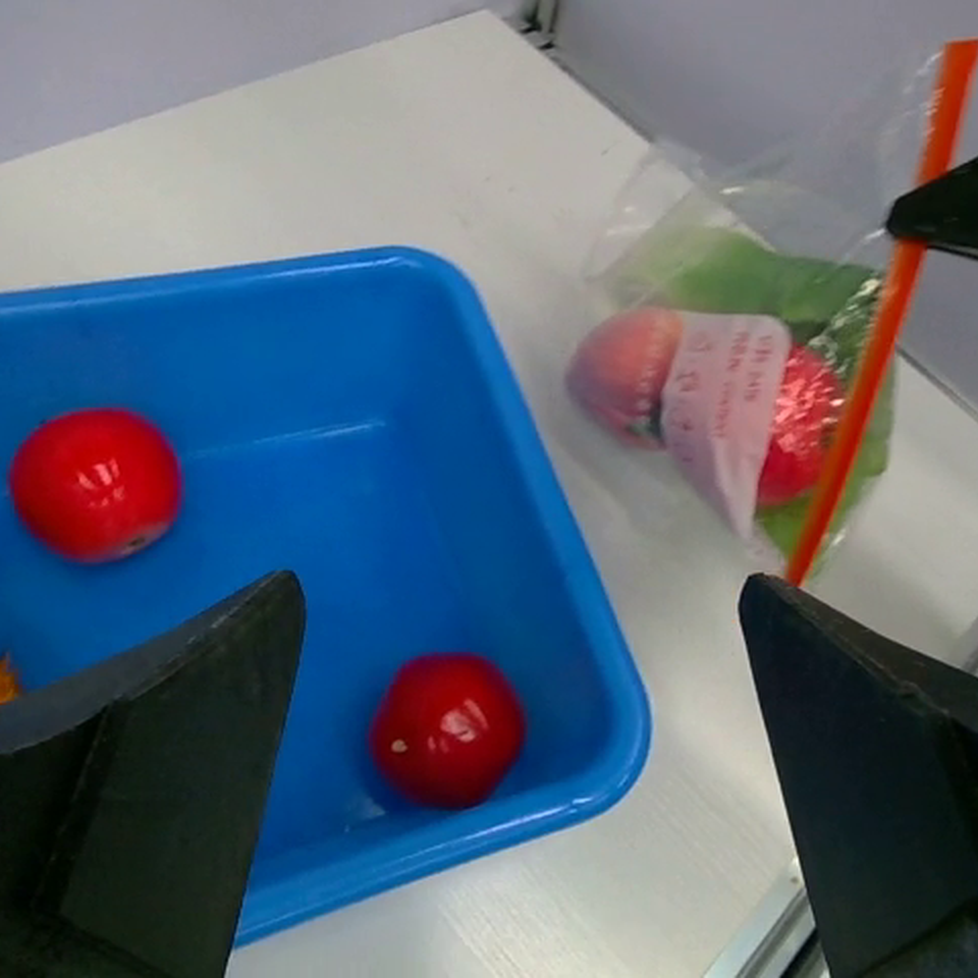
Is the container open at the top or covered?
Open at the top
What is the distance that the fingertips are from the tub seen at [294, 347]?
35 centimetres
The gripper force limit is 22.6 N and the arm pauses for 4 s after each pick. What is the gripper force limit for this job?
The gripper force limit is 22.6 N.
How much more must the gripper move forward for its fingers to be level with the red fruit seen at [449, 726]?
8 centimetres
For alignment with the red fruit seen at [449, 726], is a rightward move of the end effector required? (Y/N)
N
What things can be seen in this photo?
There is a blue tray with shiny red round items in it, a clear bag with red and green items and an orange strip, and dark gripper fingers, all at a pale table.
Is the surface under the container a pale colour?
Yes, the surface is pale, close to white.
